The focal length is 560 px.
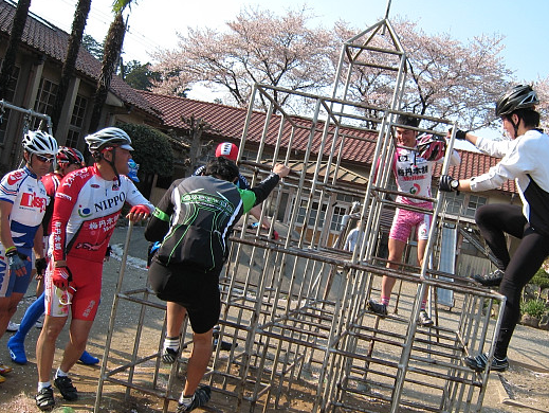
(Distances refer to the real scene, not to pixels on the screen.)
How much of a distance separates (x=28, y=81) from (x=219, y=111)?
10.8 meters

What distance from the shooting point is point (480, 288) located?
12.4 feet

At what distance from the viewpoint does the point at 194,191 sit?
11.9ft

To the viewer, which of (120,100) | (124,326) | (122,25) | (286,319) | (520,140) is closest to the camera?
(520,140)

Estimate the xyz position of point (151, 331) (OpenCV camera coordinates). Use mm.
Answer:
(-1512, 1552, 7076)

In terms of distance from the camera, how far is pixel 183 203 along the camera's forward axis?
3596 millimetres

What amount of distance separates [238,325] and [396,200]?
2.76m

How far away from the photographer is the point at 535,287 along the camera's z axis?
56.2 ft

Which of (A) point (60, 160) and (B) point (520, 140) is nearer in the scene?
(B) point (520, 140)

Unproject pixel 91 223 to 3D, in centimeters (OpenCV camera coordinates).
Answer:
(-126, 12, 400)

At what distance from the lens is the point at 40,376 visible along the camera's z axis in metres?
3.99

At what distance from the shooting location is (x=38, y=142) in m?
4.64

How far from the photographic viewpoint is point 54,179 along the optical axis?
5009 millimetres

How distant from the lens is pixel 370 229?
179 inches

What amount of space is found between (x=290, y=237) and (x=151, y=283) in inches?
43.6

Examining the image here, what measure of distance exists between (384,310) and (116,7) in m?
14.5

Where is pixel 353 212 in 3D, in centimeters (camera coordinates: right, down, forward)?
(102, 7, 720)

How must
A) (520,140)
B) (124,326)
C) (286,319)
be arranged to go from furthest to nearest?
1. (124,326)
2. (286,319)
3. (520,140)

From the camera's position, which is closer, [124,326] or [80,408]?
[80,408]

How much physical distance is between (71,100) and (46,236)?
13851 millimetres

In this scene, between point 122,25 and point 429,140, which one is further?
point 122,25

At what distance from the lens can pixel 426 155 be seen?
504 cm

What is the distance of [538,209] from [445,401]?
2522 mm
